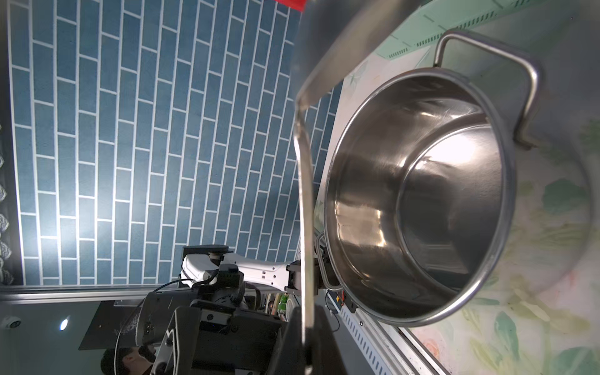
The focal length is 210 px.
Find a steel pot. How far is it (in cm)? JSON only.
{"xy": [430, 157], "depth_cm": 36.3}
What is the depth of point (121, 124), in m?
0.595
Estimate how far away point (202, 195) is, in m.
0.715
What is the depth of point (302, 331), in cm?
7.4
